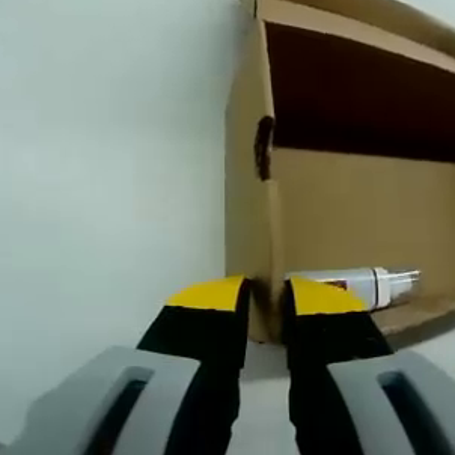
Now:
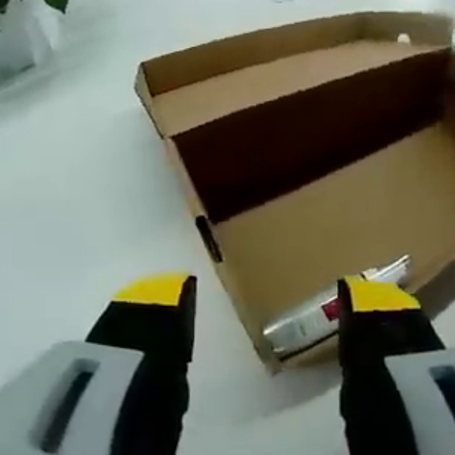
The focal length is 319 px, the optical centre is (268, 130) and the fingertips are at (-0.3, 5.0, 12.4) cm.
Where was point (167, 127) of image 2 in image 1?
[262, 12]
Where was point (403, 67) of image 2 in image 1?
out of view
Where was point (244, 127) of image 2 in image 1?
[332, 59]
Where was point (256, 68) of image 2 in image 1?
[349, 20]
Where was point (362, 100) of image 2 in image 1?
[440, 103]
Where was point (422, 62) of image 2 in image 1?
out of view
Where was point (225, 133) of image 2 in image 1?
[313, 53]
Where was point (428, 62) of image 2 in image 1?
out of view
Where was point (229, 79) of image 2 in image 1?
[323, 14]
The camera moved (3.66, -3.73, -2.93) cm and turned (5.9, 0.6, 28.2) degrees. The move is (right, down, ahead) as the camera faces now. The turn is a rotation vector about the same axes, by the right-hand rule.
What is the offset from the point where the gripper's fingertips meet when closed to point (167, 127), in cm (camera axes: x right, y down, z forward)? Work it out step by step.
In image 1: (262, 12)
Lens distortion: small
Without the rotation = (262, 12) rotated by (-5.9, -0.6, -28.2) degrees = (213, 64)
Disparity in y = 64 - 127 = -63 px
Pixels from centre = 64 - 130 = -66 px
Depth = (focal length × move down - pixels from centre × move ahead) / disparity = (319 × (-3.73) - (-66) × (-2.93)) / (-63) = (-1189.87 - 193.38) / (-63) = -1383.25 / (-63) = 22.0 cm
Right of the camera ≈ -7.1 cm
Down from the camera ≈ -0.3 cm
From the fingertips = (right, down, depth) - fingertips = (-7.1, -0.3, 22.0) - (-0.3, 5.0, 12.4) = (-6.8, -5.3, 9.6) cm
If I closed now, would that point be between the fingertips? no
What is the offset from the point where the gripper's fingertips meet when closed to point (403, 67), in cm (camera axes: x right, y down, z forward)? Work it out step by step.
In image 1: out of view, so can't triangulate
Depth by eye ≈ 26.6 cm
Right of the camera ≈ 12.2 cm
Down from the camera ≈ -5.8 cm
From the fingertips = (right, down, depth) - fingertips = (12.2, -5.8, 26.6) - (-0.3, 5.0, 12.4) = (12.5, -10.8, 14.2) cm
If I closed now, would that point be between the fingertips? no
